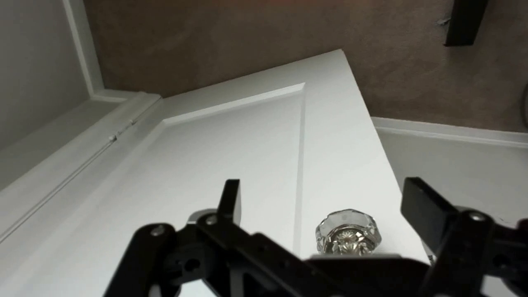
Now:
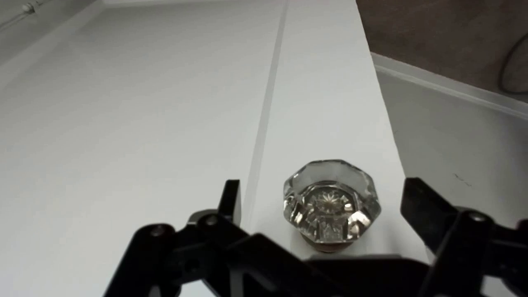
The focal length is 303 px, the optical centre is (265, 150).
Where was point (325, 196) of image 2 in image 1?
[344, 234]
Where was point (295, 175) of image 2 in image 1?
[322, 223]
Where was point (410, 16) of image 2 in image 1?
[415, 83]
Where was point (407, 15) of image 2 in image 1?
[413, 83]
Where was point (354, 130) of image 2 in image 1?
[369, 189]
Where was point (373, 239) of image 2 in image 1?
hidden
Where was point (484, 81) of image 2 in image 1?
[508, 124]
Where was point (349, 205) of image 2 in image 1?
[361, 237]
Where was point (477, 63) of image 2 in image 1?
[494, 110]
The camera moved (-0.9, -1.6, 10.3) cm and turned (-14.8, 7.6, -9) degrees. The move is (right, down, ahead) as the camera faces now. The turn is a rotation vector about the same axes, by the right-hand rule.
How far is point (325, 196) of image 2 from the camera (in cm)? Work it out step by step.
In image 1: (344, 234)
Lens distortion: small
With the camera's turn undone = (344, 234) rotated by (14.8, -7.6, 9) degrees = (293, 160)
Shift in y = 160 - 196 = -36 px
Pixels from centre = 160 - 150 = 10 px
Depth = (focal length · move down - pixels from centre · move ahead) / shift = (303 · (-1.6) - 10 · 10.3) / (-36) = (-484.8 - 103) / (-36) = -587.8 / (-36) = 16.3 cm
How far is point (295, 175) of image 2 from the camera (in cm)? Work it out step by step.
In image 1: (322, 223)
Lens distortion: small
With the camera's turn undone = (322, 223) rotated by (14.8, -7.6, 9) degrees = (275, 148)
Shift in y = 148 - 175 = -27 px
Pixels from centre = 148 - 150 = -2 px
Depth = (focal length · move down - pixels from centre · move ahead) / shift = (303 · (-1.6) - (-2) · 10.3) / (-27) = (-484.8 - (-20.6)) / (-27) = -464.2 / (-27) = 17.2 cm
